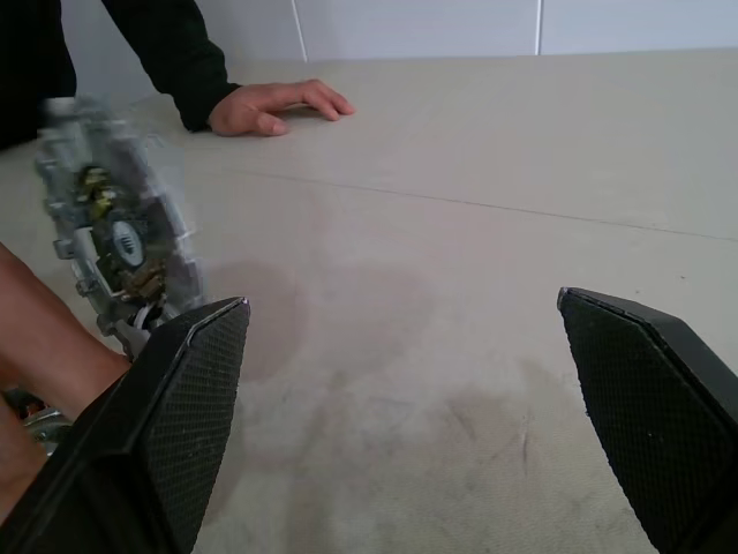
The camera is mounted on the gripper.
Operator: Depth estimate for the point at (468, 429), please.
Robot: 17.0cm from the camera.
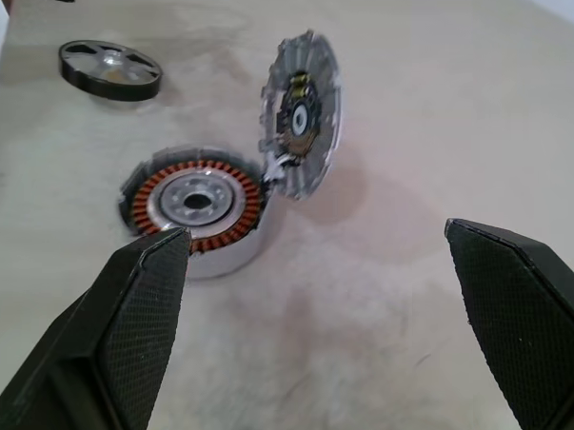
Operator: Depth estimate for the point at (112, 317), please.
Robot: 6.2cm from the camera.
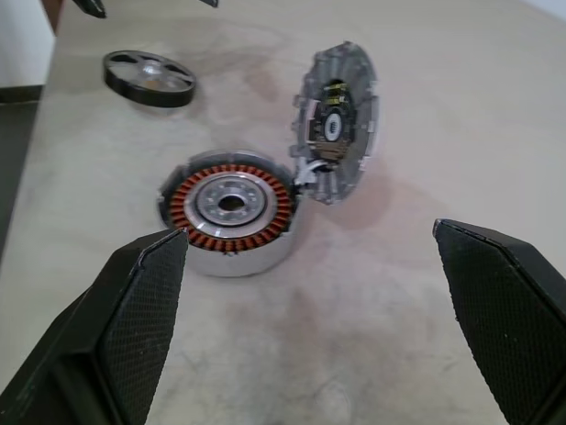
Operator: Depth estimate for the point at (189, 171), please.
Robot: 26.0cm from the camera.
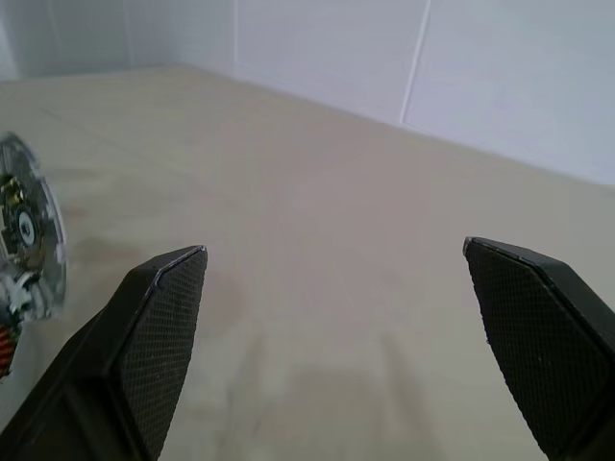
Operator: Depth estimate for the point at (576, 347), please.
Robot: 6.3cm from the camera.
